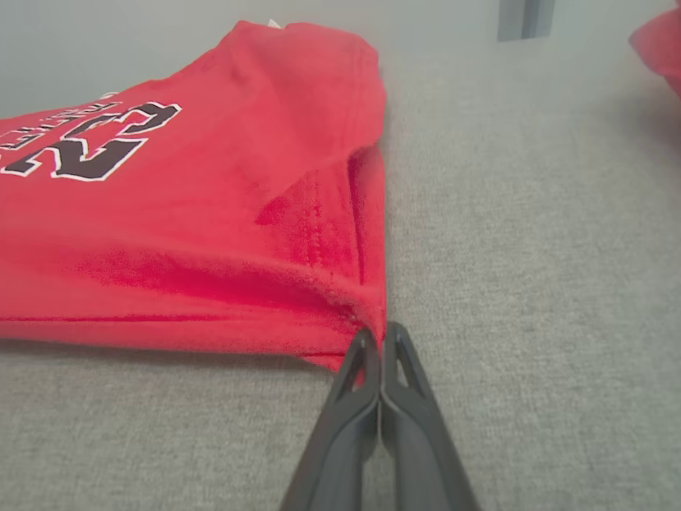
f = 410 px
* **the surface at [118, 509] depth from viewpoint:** 0.102m.
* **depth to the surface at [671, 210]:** 0.134m.
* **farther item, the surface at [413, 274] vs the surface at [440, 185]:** The surface at [440, 185].
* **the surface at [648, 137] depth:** 0.164m.
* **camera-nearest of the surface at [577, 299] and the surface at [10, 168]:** The surface at [577, 299].
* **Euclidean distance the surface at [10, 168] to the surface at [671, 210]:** 0.292m.
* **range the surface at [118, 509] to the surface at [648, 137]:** 0.229m.
